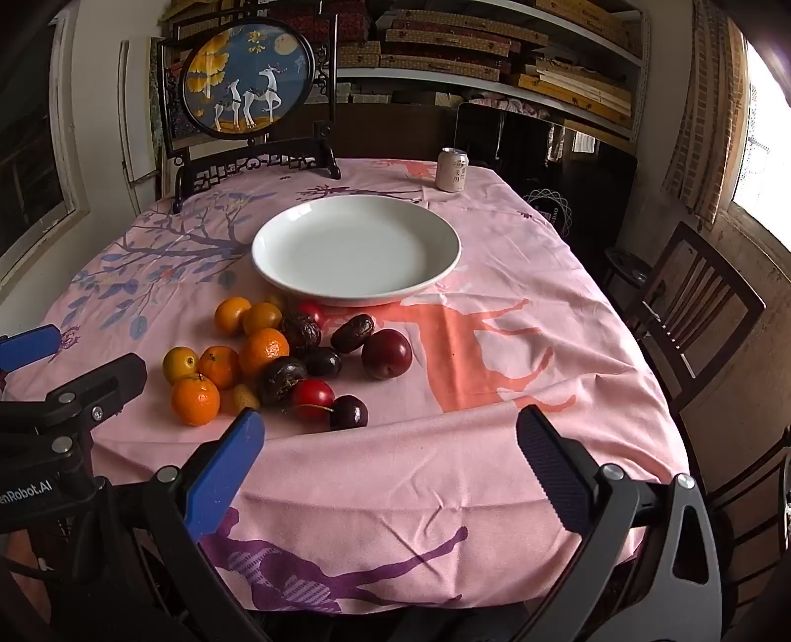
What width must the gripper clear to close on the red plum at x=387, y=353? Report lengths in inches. 1.6 in.
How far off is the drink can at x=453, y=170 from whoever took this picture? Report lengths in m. 0.557 m.
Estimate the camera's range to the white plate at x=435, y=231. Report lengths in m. 0.395 m.
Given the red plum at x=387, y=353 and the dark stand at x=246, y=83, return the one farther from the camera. The dark stand.
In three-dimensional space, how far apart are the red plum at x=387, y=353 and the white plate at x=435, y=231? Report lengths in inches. 9.0 in.
